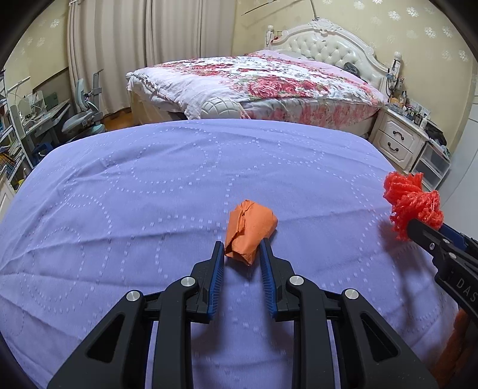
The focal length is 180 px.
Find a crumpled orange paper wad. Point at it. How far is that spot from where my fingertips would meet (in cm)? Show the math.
Where the fingertips would meet: at (241, 248), depth ≈ 13.1 cm
Crumpled orange paper wad: at (249, 229), depth ≈ 12.8 cm
Ahead = object depth − fingertip depth = 12.8 − 13.1 = -0.3 cm
Right of the fingertips ≈ 0.6 cm
Down from the fingertips ≈ -1.5 cm
Distance = √(ahead² + right² + down²) = √((-0.3)² + 0.6² + (-1.5)²) = 1.6 cm
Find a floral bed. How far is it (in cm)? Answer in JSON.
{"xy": [257, 81], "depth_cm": 50.0}
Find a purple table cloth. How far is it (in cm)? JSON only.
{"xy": [149, 191], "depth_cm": 17.3}
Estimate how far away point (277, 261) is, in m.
0.10
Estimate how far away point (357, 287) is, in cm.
11.4
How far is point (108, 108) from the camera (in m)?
1.78
